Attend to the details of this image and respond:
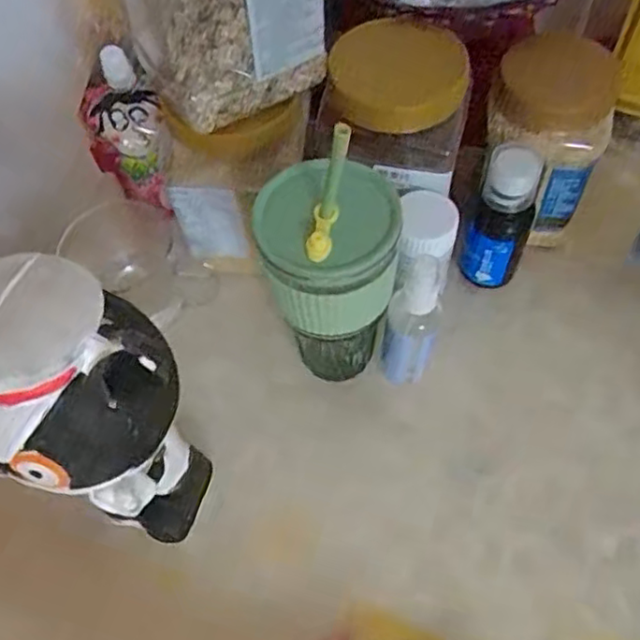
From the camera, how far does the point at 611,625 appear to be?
1.307 ft

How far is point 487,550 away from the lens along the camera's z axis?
422mm

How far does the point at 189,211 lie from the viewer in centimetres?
48.2

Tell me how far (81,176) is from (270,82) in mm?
505

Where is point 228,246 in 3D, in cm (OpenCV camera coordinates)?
(-7.1, -5.7, 49.6)

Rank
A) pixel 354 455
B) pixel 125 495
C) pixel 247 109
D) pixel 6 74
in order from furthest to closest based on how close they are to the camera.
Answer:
1. pixel 6 74
2. pixel 354 455
3. pixel 247 109
4. pixel 125 495

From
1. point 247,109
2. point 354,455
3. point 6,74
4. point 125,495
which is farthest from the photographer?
point 6,74

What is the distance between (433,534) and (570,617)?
9.6cm

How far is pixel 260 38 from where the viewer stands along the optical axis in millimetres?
378

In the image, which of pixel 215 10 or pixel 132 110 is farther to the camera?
pixel 132 110

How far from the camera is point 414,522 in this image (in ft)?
1.424

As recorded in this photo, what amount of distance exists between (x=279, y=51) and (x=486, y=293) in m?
0.261

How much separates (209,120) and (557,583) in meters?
0.374

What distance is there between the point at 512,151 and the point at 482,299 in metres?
0.127

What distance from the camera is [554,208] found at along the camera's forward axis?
0.507 m

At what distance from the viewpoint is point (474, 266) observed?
0.519 metres

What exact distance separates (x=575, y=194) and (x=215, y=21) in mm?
300

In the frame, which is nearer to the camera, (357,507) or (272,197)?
(272,197)

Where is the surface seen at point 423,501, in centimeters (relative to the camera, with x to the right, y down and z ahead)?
(7.1, 12.5, 43.9)

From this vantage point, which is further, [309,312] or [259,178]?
[259,178]

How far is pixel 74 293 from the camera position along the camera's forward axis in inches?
10.50

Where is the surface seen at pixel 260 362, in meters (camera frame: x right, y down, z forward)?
(-0.047, 0.033, 0.499)

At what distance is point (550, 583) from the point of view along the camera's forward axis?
410mm
